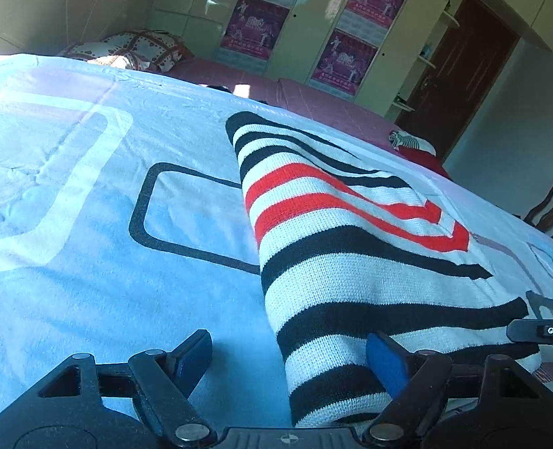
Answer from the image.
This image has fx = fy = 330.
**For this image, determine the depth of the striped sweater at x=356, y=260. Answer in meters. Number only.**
0.170

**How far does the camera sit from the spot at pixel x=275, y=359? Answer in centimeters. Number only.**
16.6

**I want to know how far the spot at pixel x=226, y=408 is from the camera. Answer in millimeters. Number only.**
134

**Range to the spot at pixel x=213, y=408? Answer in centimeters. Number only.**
13.2

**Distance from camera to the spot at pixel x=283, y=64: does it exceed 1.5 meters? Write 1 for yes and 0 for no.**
1

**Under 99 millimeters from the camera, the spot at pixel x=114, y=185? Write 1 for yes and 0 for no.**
0

